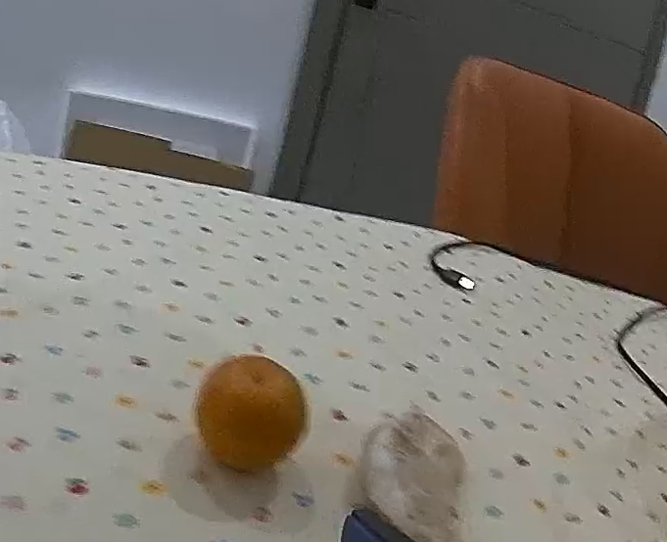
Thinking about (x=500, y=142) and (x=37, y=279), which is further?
(x=500, y=142)

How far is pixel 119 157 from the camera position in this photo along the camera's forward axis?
165.9 centimetres

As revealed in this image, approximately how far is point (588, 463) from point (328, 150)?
4.830 ft

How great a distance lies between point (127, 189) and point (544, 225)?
45.5 cm

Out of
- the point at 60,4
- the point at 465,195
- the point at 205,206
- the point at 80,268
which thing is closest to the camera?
the point at 80,268

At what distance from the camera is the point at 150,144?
5.449ft

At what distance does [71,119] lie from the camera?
1.637m

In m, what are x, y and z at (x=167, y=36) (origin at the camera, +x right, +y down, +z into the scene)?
(-0.365, -0.557, 1.624)

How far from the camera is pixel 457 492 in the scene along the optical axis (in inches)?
10.31

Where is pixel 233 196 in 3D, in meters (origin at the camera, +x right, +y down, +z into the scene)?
(-0.074, -0.057, 0.547)

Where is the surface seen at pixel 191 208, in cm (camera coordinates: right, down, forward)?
(-9.7, -4.3, 49.6)

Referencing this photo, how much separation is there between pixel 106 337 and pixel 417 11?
151.0 cm

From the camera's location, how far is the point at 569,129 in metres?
0.791

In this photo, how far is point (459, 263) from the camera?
551 mm

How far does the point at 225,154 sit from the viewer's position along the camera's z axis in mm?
1714

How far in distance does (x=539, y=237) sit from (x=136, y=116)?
1.172 metres

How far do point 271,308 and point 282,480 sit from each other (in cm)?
14.1

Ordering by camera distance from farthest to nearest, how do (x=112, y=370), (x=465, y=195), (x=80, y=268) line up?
1. (x=465, y=195)
2. (x=80, y=268)
3. (x=112, y=370)

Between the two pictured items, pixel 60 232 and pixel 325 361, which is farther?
pixel 60 232

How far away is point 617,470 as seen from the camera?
0.341 metres

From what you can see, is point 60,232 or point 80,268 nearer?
point 80,268

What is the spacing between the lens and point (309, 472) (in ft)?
0.884

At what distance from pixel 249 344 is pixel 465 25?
1506mm
